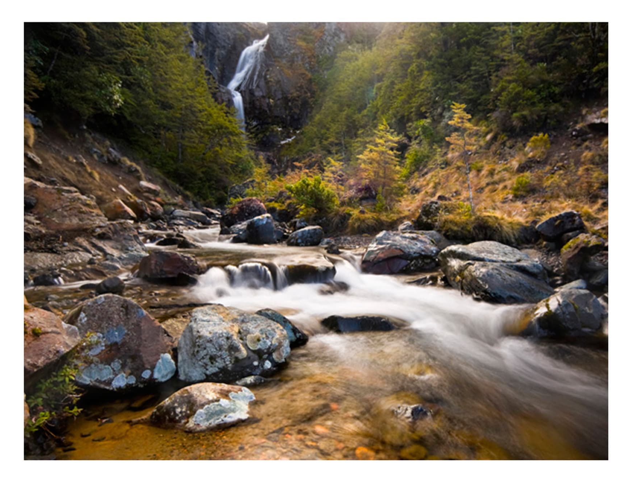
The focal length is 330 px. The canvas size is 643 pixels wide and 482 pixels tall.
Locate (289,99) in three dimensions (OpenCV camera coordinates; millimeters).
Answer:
(-4440, -19679, 45085)

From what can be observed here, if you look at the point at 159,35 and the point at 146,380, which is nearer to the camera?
the point at 146,380

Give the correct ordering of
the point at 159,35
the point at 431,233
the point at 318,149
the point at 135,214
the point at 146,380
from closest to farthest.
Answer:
1. the point at 146,380
2. the point at 431,233
3. the point at 135,214
4. the point at 159,35
5. the point at 318,149

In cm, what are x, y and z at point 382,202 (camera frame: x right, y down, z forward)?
(240, -151, 1295)

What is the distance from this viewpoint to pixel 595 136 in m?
11.2

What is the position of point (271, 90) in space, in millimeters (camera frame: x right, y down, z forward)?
(-6817, -20299, 43886)

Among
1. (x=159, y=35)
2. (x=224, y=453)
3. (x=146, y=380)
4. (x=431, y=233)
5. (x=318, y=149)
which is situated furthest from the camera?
(x=318, y=149)

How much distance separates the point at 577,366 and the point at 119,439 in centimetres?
460

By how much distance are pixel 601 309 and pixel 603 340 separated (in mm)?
576

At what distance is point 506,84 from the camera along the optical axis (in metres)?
14.5

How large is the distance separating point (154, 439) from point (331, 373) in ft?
5.74

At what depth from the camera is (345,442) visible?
91.2 inches

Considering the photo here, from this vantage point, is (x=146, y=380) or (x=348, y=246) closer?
(x=146, y=380)

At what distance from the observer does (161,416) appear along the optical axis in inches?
94.6

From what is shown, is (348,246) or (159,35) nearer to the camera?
(348,246)

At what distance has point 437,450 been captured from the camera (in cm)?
229

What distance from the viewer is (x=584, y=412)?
9.56 feet

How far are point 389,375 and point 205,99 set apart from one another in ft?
84.6

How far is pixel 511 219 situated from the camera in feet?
29.7

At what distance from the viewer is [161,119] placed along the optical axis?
1836 centimetres

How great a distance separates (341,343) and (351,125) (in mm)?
29705

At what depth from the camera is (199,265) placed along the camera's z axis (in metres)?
6.84

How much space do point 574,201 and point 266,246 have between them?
9240 mm
